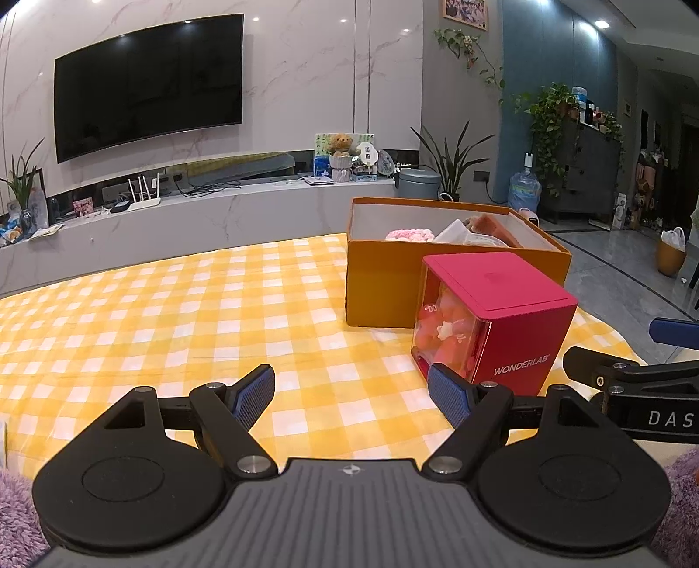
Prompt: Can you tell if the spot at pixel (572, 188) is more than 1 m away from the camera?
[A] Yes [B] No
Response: A

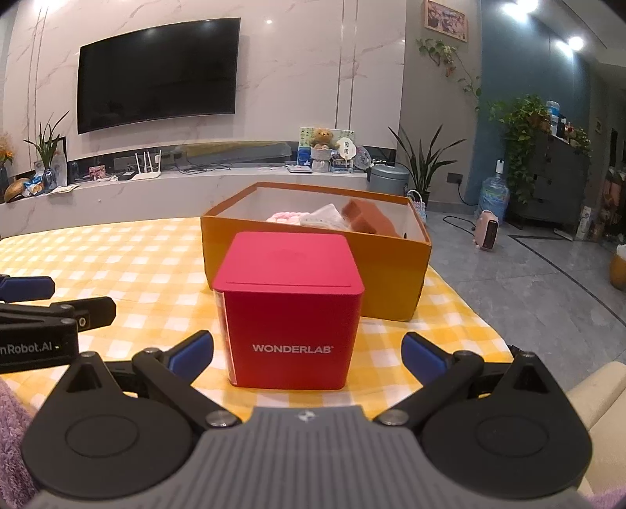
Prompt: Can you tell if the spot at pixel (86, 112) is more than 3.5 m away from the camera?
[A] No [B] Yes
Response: A

